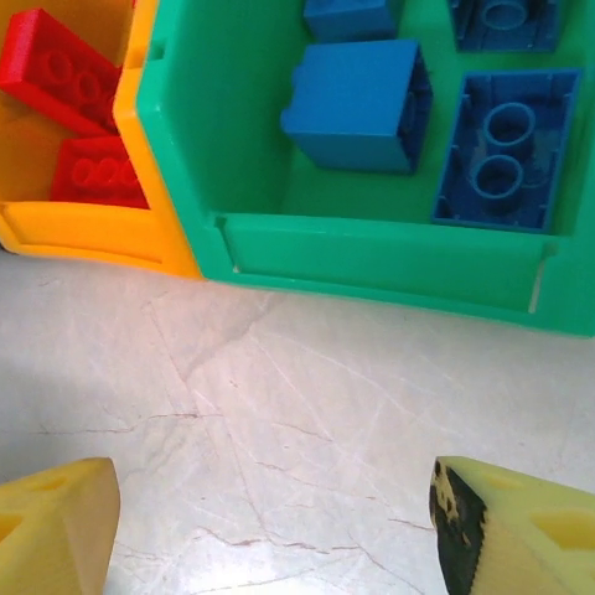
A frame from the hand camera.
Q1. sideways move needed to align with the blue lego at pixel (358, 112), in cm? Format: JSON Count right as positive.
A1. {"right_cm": 2.7}

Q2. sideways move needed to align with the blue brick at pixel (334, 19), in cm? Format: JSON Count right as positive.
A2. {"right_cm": 2.3}

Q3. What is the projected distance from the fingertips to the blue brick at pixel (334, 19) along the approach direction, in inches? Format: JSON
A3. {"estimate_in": 5.5}

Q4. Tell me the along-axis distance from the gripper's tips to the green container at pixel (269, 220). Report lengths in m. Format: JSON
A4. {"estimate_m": 0.076}

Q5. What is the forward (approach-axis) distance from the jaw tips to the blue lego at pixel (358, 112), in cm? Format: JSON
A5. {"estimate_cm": 9.5}

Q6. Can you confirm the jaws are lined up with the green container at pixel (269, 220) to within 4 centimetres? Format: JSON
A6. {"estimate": true}

